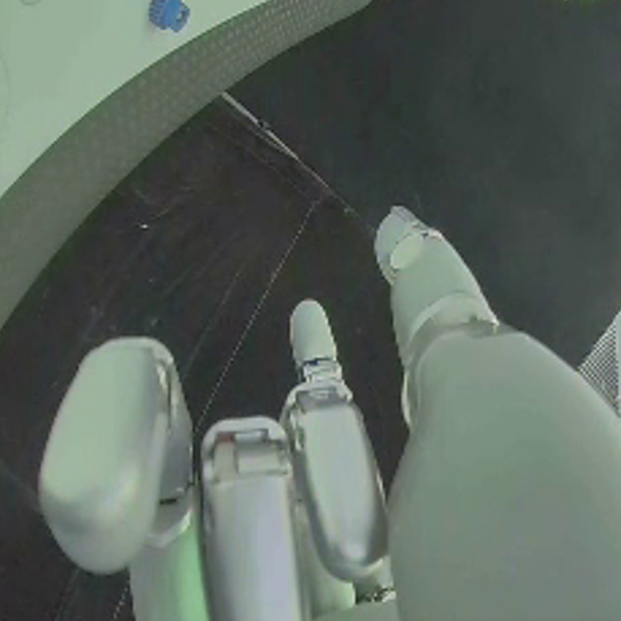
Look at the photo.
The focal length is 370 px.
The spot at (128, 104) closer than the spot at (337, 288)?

Yes

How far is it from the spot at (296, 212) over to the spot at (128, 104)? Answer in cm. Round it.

66 cm

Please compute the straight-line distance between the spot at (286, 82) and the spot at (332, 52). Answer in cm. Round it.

13 cm

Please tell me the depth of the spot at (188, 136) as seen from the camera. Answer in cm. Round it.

82 cm

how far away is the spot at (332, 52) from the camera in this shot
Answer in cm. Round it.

87 cm

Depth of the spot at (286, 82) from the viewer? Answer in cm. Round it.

92 cm

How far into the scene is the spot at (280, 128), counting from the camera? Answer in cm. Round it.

96 cm

